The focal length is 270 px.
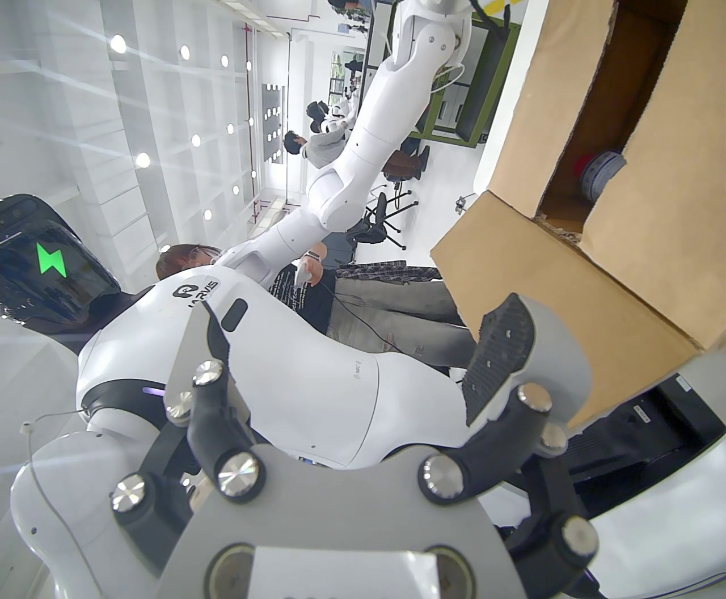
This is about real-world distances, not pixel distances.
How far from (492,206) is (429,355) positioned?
75.6cm

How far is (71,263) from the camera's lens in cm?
40.1

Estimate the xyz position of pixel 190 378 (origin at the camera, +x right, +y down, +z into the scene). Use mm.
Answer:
(-52, 27, 85)

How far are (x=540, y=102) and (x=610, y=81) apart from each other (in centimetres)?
14.7

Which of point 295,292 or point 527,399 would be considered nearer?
point 527,399

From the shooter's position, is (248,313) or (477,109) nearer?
(248,313)

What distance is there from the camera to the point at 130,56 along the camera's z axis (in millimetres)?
3590

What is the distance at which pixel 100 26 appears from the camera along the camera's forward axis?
3155 millimetres

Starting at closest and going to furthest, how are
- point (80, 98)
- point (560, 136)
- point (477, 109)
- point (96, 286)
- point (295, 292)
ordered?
point (560, 136) < point (96, 286) < point (295, 292) < point (477, 109) < point (80, 98)

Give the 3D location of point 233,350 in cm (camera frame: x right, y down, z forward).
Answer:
(-17.1, 8.2, 38.5)

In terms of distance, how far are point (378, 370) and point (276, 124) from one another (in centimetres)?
687.6

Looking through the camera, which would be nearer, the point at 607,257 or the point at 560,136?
the point at 607,257

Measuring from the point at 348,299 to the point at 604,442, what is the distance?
81.3 centimetres

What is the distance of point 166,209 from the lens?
185.91 inches

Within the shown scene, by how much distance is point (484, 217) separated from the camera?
1.176ft

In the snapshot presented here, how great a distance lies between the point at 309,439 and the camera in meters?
0.417

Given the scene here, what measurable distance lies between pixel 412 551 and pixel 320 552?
17 millimetres

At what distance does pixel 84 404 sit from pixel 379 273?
2.987 feet

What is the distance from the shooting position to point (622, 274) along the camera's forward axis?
6.80 inches

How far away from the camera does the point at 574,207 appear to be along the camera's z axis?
0.329m

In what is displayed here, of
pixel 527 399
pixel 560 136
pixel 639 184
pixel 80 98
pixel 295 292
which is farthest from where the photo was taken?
pixel 80 98

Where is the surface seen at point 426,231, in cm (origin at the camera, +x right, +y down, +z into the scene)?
(69.4, -59.2, 257.8)

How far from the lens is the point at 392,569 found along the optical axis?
4.5 centimetres
